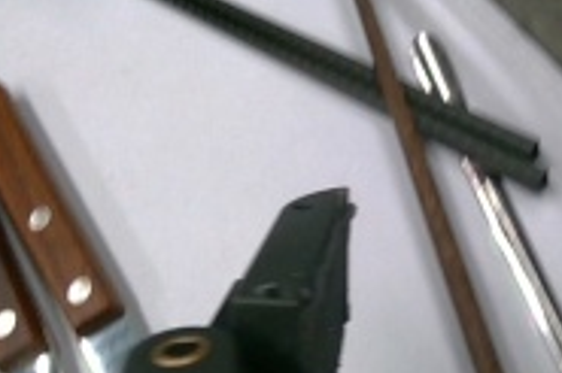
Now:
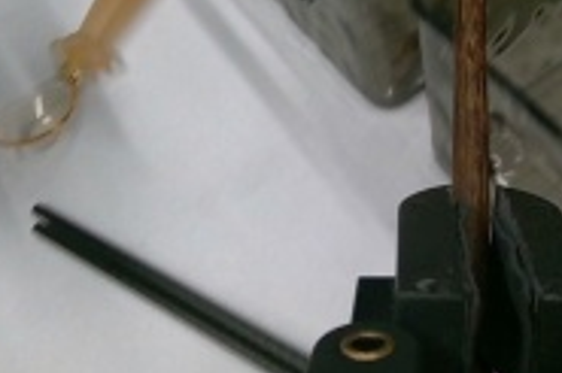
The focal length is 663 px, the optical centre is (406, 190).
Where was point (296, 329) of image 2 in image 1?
out of view
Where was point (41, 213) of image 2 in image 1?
out of view
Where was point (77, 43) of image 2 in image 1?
out of view
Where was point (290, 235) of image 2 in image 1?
out of view
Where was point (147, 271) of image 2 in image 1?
out of view
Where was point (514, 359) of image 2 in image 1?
on the gripper
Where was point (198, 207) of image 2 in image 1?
out of view
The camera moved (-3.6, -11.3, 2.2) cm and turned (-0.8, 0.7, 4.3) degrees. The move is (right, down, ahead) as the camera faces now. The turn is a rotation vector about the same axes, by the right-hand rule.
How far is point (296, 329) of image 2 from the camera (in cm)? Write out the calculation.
In image 1: out of view, so can't triangulate
Depth ≈ 21.2 cm
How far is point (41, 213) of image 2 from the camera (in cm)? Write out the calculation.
In image 1: out of view, so can't triangulate
Depth ≈ 24.1 cm
